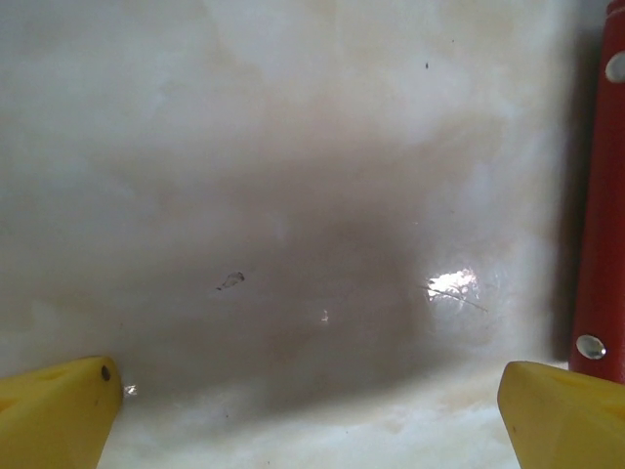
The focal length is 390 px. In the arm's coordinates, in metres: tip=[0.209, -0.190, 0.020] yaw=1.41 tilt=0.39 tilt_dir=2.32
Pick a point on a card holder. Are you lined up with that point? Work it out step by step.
Card holder: pixel (598, 195)
Going straight down, the gripper lands at: (300, 359)
Error right in the picture: about 0.077 m
Error up in the picture: about 0.044 m
Picture right, in the arm's axes = (cos(yaw), sin(yaw)) = (cos(1.41), sin(1.41)) = (0.160, 0.987)
Picture up, in the arm's axes = (-sin(yaw), cos(yaw)) = (-0.987, 0.160)
Move = error right * picture right + error up * picture up = 0.077 * (0.160, 0.987) + 0.044 * (-0.987, 0.160) = (-0.031, 0.083) m
New position = tip + move = (0.209, -0.190) + (-0.031, 0.083) = (0.178, -0.107) m
Distance to move = sqrt((-0.031)^2 + 0.083^2) = 0.089 m
Lined up (within 0.02 m)? 0.089 >= 0.02, so no
